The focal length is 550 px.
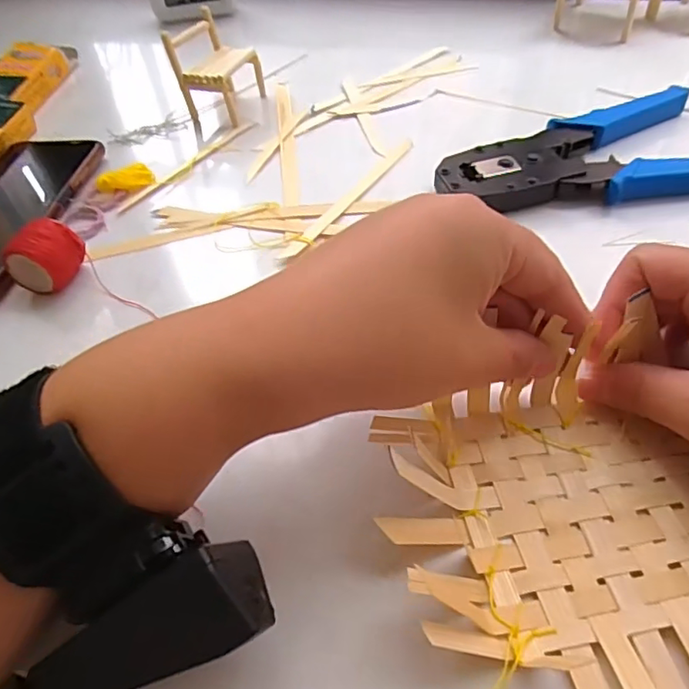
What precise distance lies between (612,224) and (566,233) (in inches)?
1.08

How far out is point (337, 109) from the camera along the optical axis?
0.43 metres

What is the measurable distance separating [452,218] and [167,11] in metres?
0.53

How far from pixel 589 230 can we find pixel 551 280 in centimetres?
15.2

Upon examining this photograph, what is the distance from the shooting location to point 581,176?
0.33 metres

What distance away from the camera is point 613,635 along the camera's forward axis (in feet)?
0.59

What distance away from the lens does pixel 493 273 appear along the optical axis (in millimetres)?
177

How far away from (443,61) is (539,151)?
0.575ft

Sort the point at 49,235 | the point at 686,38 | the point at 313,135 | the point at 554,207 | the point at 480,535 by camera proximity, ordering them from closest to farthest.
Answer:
the point at 480,535 → the point at 49,235 → the point at 554,207 → the point at 313,135 → the point at 686,38

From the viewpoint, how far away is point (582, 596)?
191 mm

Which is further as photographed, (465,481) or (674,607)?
(465,481)

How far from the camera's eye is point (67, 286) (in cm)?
31.4

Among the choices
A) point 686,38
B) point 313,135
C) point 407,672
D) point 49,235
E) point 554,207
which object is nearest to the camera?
point 407,672

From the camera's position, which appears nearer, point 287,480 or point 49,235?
point 287,480

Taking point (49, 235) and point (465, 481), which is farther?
point (49, 235)

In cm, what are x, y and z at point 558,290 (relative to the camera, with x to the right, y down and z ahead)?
(7.8, -1.9, 20.2)

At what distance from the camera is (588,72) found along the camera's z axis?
1.437 ft

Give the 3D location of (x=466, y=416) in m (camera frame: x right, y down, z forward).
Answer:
(0.054, 0.032, 0.241)

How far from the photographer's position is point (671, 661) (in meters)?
0.17

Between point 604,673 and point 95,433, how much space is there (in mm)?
175

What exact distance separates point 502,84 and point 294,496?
14.46 inches

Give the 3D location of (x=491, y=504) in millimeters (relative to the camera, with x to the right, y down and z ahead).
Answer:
(59, 64, 217)

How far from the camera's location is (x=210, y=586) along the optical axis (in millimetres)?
154
